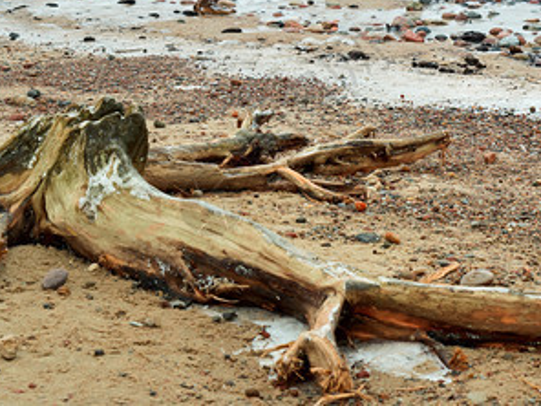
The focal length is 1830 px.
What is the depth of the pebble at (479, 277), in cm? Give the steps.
Edges: (460, 278), (494, 278)
Physical size ≈ 16.9 cm
Apparent size = 494 - 460 = 34 px
Depth = focal length · physical size / apparent size = 1830 · 16.9 / 34 = 909.6 cm
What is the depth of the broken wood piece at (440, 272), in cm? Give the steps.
Edges: (424, 282), (459, 263)
Physical size ≈ 20.2 cm
Apparent size = √((459 - 424)² + (282 - 263)²) = 40 px
Depth = focal length · physical size / apparent size = 1830 · 20.2 / 40 = 924.1 cm
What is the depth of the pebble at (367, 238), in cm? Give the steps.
Edges: (353, 237), (380, 237)
Physical size ≈ 15.9 cm
Apparent size = 380 - 353 = 27 px
Depth = focal length · physical size / apparent size = 1830 · 15.9 / 27 = 1077.7 cm
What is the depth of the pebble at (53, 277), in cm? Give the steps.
Edges: (42, 280), (67, 280)
Physical size ≈ 12.1 cm
Apparent size = 67 - 42 = 25 px
Depth = focal length · physical size / apparent size = 1830 · 12.1 / 25 = 885.7 cm
